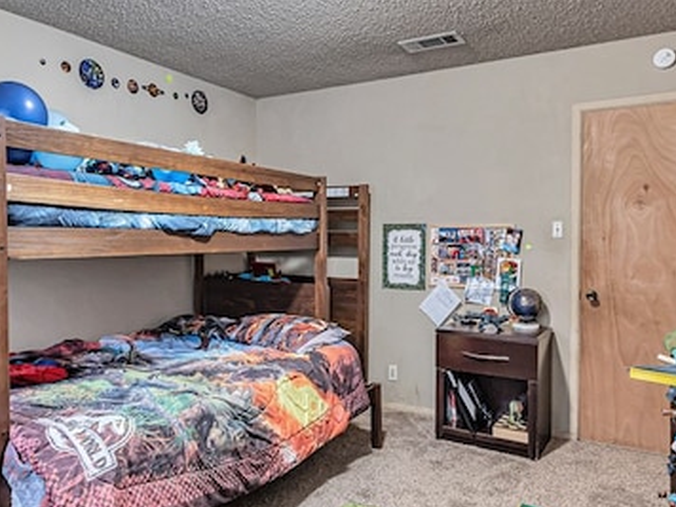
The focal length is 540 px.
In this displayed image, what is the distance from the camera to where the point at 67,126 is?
2.14 m

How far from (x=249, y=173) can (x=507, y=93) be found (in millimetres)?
1869

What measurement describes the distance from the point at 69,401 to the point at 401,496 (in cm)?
162

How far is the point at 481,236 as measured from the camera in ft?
12.3

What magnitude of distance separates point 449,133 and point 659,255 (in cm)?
153

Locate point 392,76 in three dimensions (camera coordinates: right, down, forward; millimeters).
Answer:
(395, -1302, 4000)

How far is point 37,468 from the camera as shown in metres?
1.65

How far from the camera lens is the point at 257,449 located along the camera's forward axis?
2296mm

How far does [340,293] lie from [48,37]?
248cm

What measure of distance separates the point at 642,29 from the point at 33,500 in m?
3.67

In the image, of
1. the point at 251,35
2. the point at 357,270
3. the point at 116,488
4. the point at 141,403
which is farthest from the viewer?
the point at 357,270

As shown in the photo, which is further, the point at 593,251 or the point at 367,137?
the point at 367,137

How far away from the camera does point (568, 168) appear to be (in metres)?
3.47

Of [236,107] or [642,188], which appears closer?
[642,188]

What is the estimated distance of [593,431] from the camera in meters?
3.45

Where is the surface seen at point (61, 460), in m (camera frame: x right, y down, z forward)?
(-0.85, 0.63, 1.65)

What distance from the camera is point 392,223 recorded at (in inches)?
160

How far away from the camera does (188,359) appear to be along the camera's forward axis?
2.90 metres

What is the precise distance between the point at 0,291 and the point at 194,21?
6.12 feet

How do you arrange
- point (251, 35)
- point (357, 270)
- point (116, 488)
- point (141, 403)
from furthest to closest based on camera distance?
point (357, 270), point (251, 35), point (141, 403), point (116, 488)

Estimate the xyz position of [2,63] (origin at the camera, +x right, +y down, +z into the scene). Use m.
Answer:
(-1.76, -1.00, 2.81)

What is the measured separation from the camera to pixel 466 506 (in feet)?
8.64
